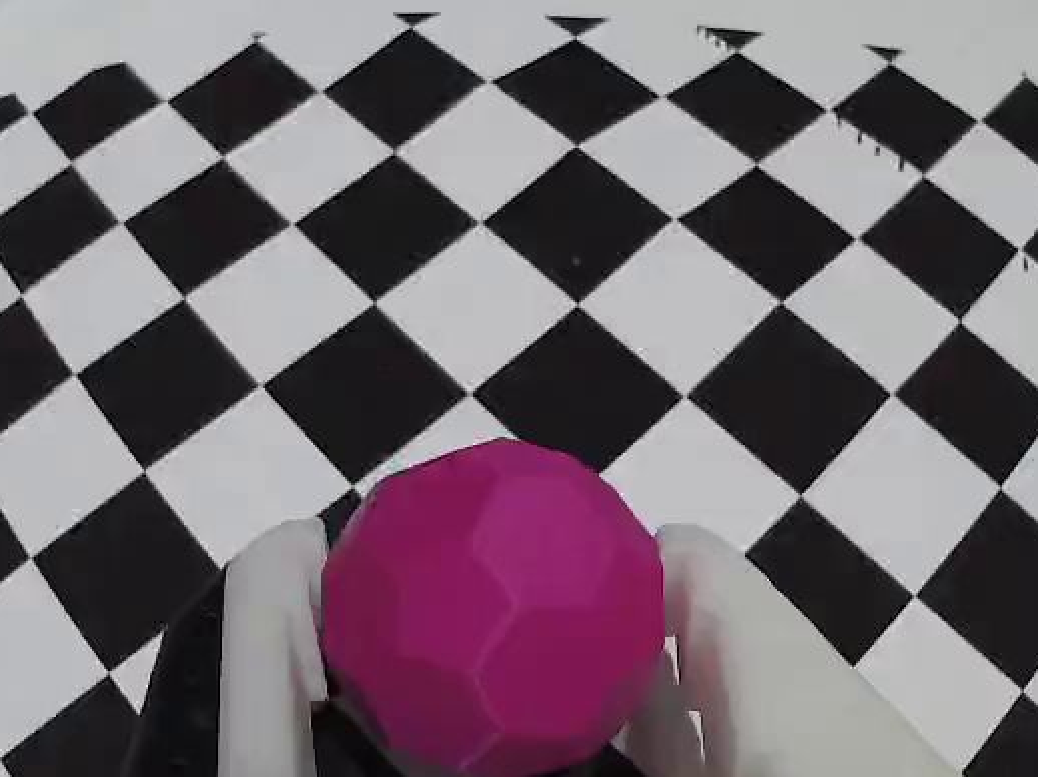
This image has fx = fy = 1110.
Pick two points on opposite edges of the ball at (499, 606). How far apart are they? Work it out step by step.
Actual size ≈ 3.3 cm
Edges: (367, 712), (626, 507)
Size in pixels = √((626 − 367)² + (712 − 507)²) = 330 px
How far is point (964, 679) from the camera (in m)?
0.123
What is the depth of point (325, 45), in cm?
18.2
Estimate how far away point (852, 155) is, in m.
0.170
